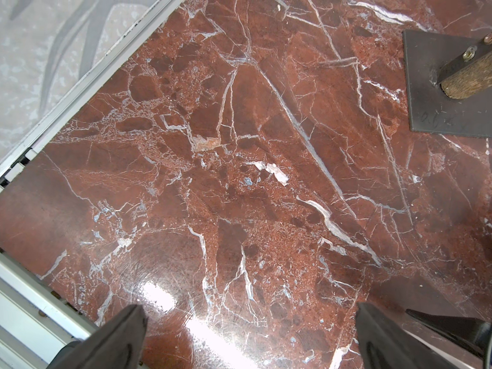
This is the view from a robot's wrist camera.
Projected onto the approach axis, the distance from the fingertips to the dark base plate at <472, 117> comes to 25 cm.
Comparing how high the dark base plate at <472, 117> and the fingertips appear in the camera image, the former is higher.
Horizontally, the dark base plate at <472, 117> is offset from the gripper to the right.
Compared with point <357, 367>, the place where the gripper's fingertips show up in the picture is higher.
